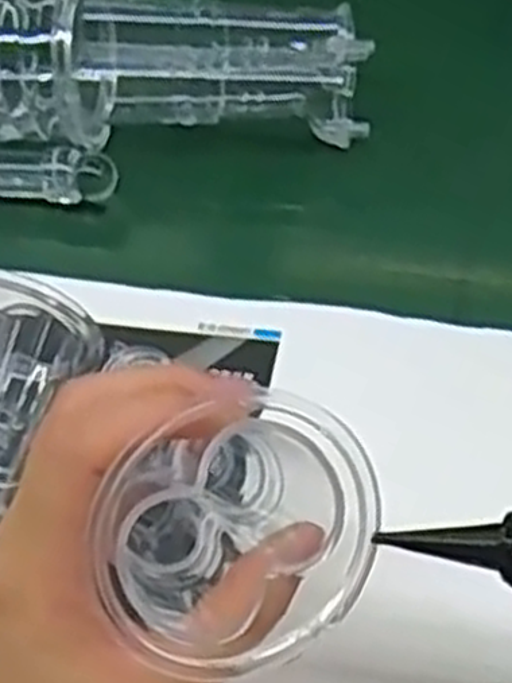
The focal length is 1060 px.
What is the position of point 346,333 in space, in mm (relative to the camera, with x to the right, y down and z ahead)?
(38, -3, 439)

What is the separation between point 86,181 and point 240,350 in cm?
11.4

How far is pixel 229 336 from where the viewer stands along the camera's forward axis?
44.4cm

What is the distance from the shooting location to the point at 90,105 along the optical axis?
0.518 metres

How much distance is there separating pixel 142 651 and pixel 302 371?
0.646 feet

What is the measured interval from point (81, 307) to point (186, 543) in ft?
0.466

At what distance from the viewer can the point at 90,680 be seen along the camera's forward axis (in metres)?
0.258

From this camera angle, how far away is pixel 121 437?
248 millimetres

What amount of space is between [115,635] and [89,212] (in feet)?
0.946

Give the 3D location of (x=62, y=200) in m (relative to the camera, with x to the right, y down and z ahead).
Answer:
(-0.088, -0.063, 0.498)

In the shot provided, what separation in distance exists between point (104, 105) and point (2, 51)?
2.03 inches

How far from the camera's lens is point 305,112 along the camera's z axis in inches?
19.69

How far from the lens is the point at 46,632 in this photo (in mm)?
257

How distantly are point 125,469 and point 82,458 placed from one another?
0.010 meters

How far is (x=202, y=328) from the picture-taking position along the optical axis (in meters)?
0.448

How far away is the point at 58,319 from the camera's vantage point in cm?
41.1

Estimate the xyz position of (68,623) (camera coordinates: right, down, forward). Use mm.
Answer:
(-46, 69, 255)

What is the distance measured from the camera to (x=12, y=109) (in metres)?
0.505
